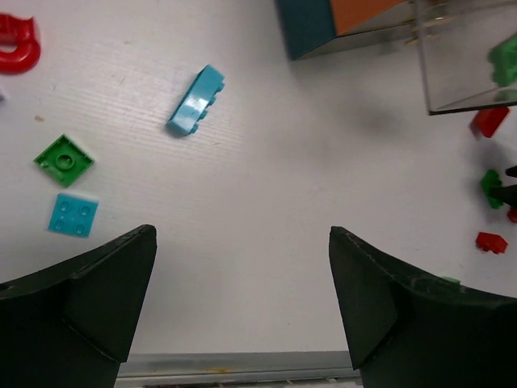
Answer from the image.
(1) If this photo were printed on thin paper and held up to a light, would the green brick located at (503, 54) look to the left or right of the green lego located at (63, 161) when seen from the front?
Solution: right
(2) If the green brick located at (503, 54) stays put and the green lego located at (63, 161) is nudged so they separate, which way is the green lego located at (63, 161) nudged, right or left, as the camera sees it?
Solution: left
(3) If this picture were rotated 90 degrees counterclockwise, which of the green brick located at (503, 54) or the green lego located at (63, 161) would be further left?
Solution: the green brick
